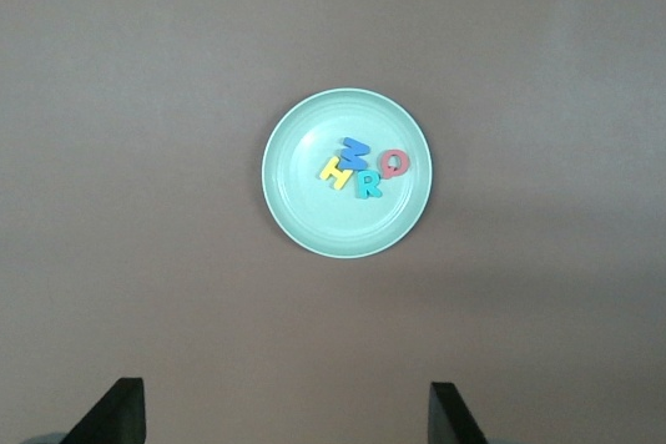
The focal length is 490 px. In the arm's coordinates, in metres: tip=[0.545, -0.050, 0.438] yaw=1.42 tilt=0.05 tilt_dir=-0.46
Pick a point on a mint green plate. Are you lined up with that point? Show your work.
Mint green plate: pixel (334, 223)
Spot straight below the gripper: (315, 225)
Error right in the picture ≈ 0.024 m
Error up in the picture ≈ 0.002 m
Picture right, in the arm's axes = (cos(yaw), sin(yaw)) = (cos(1.42), sin(1.42)) = (0.150, 0.989)
Picture up, in the arm's axes = (-sin(yaw), cos(yaw)) = (-0.989, 0.150)
Move = error right × picture right + error up × picture up = 0.024 × (0.150, 0.989) + 0.002 × (-0.989, 0.150) = (0.002, 0.024) m
Target = tip + move = (0.545, -0.050) + (0.002, 0.024) = (0.547, -0.026) m
Length of the move = √(0.002² + 0.024²) = 0.024 m
Lined up (within 0.02 m)? 0.024 ≥ 0.02, so no
